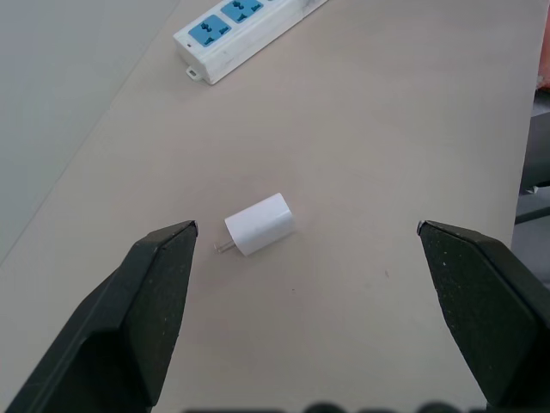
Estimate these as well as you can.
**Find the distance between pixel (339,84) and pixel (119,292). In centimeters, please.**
30.5 cm

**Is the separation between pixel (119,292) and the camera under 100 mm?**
yep

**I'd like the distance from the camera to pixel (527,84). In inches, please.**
11.3 in

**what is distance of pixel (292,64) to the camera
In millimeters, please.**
343 mm

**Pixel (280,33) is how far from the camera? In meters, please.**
0.363 m

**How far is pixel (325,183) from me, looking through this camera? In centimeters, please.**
28.2 cm

